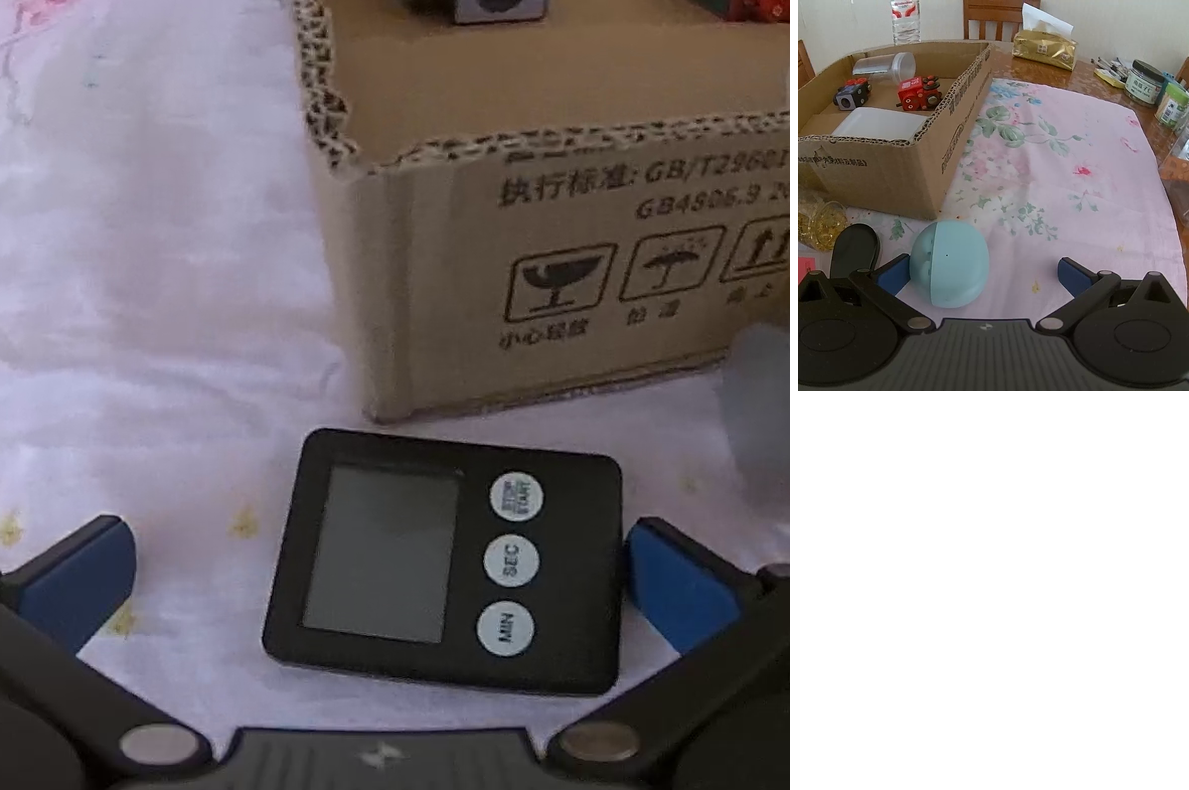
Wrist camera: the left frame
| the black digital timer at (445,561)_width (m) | 0.067 |
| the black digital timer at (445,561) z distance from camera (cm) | 14.1 |
